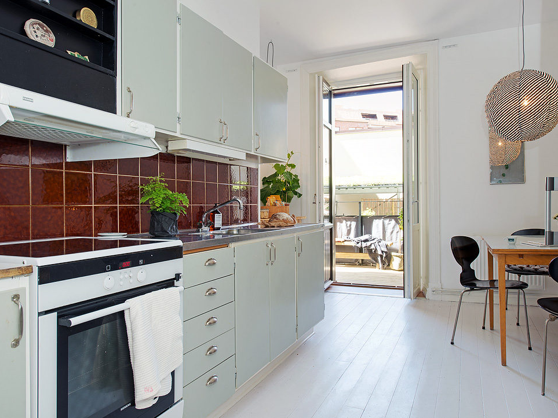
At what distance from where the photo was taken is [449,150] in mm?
4562

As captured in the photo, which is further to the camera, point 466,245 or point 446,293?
point 446,293

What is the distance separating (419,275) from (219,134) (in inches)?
130

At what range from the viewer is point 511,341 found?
3.21 metres

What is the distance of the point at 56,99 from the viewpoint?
1.41m

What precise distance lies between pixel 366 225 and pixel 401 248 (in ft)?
2.61

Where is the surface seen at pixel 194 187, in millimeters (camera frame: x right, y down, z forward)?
(-586, -152, 2839)

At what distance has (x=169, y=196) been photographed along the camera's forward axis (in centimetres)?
208

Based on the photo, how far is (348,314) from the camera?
4.08m

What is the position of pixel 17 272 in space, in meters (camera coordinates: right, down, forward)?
(-0.73, 0.18, 1.15)

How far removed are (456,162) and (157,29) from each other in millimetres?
3604

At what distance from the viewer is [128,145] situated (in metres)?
1.94

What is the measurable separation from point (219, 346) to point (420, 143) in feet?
12.2

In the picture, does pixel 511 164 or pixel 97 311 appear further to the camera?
pixel 511 164

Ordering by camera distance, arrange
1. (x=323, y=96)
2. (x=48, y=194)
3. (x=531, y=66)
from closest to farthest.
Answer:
(x=48, y=194)
(x=531, y=66)
(x=323, y=96)

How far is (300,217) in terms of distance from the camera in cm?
430

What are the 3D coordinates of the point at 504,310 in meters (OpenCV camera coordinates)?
(1.61, 0.72, 2.86)

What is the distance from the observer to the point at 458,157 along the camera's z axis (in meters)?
4.52

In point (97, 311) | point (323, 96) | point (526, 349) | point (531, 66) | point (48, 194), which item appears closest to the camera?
point (97, 311)

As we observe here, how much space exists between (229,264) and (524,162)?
3.64m

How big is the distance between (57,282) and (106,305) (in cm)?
21

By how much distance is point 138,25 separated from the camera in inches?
78.9
